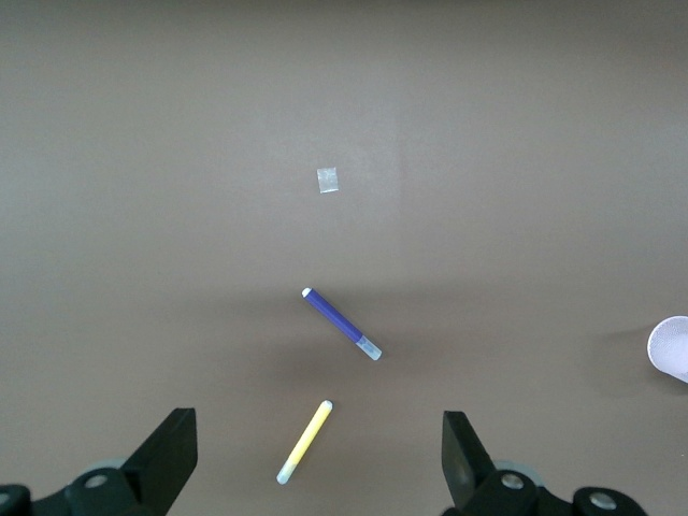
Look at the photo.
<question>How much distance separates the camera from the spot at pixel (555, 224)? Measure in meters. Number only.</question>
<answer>0.538</answer>
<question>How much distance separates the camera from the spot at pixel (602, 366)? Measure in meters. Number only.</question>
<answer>0.562</answer>
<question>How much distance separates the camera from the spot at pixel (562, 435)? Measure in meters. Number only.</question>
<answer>0.574</answer>
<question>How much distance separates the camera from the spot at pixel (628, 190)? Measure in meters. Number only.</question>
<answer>0.533</answer>
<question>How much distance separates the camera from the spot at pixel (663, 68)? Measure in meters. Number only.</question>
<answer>0.515</answer>
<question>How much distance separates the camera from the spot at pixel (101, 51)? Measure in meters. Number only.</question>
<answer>0.509</answer>
